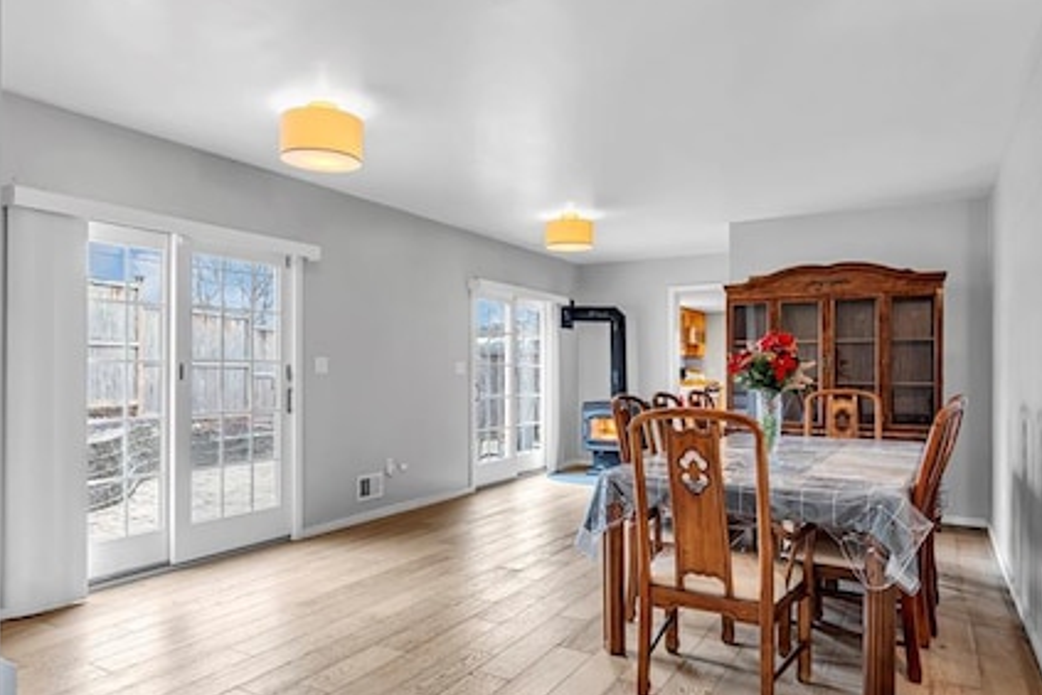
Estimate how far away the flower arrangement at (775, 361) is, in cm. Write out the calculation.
Opposite edges: (728, 362), (807, 362)
Real size ≈ 34.0 cm
Size in the image = 807 − 728 = 79 px
Focal length ≈ 740 px
Distance from the camera = focal length × real size ÷ size in the image = 740 × 34.0 ÷ 79 = 318.5 cm
